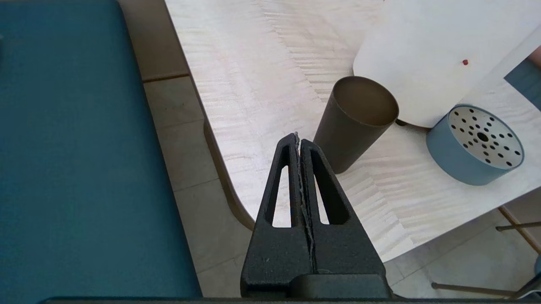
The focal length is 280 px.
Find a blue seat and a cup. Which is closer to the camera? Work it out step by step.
Blue seat: at (93, 237), depth ~ 56.8 cm
Cup: at (361, 110), depth ~ 34.7 cm
Comparison: 34.7 < 56.8
Closer: cup
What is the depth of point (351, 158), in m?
0.343
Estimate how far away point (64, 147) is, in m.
0.672
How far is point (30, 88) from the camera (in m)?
0.754
